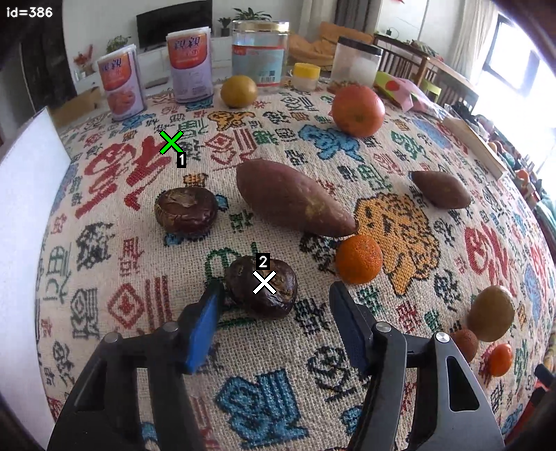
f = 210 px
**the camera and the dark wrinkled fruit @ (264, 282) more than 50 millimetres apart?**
Yes

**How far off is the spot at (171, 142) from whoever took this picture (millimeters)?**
212

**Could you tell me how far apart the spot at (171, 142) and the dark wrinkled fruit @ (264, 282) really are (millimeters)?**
201

